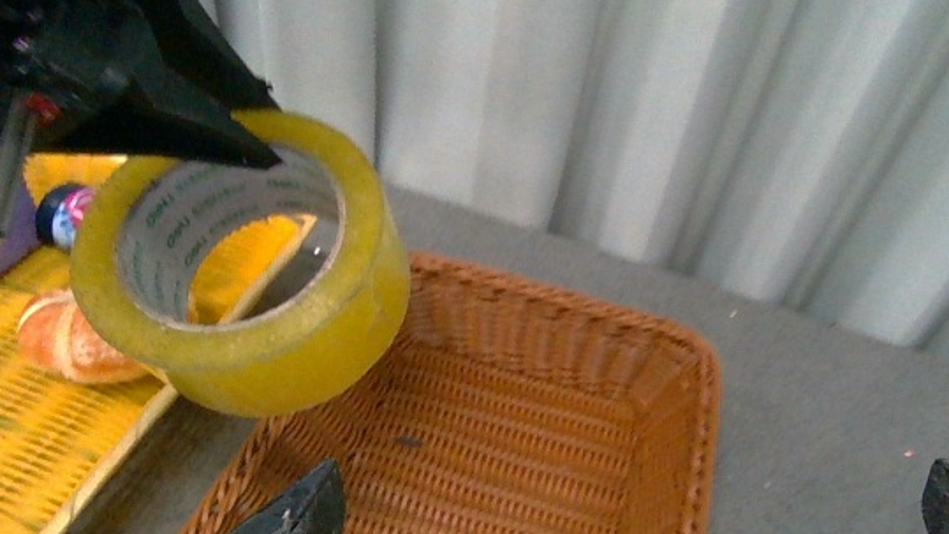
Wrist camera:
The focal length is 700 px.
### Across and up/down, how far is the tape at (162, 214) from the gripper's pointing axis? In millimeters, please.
171 millimeters left, then 34 millimeters down

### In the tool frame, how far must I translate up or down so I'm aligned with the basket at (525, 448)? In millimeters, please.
232 millimeters down

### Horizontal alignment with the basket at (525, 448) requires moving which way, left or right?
left

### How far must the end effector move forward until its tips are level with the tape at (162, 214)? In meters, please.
0.189 meters

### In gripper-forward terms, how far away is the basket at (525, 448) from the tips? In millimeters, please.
279 millimeters

